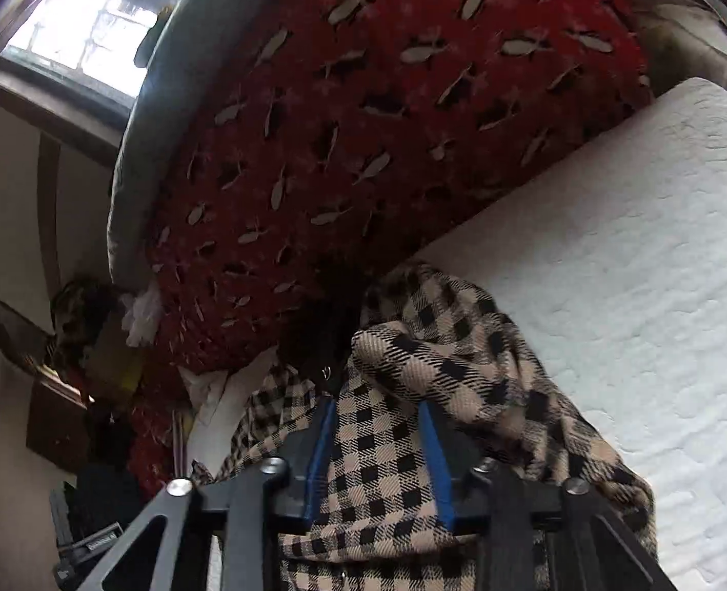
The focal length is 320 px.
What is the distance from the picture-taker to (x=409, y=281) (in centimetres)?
26.4

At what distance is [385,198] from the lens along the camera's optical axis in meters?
0.288

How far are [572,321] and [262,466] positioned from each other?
0.168 meters

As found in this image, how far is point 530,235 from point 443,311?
3.41 inches

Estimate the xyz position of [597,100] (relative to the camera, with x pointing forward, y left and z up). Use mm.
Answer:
(172, -194, 172)

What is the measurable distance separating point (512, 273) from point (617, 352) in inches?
3.83

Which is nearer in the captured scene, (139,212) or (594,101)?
(594,101)

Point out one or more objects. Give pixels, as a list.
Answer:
- jacket [395,465]

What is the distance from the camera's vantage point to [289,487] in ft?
0.220

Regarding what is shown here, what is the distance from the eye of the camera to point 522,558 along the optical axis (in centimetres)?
3.7

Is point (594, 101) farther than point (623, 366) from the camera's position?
Yes

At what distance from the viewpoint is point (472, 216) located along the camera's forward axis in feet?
0.945

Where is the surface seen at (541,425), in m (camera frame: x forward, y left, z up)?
(0.120, -0.082, -0.059)

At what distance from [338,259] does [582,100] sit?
30.0 centimetres

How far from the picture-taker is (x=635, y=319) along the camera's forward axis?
11.5 cm

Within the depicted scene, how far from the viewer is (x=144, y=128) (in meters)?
0.242

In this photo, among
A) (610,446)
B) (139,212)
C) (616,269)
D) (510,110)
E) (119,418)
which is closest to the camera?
(610,446)

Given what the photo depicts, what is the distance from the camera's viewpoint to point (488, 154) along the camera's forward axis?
238mm
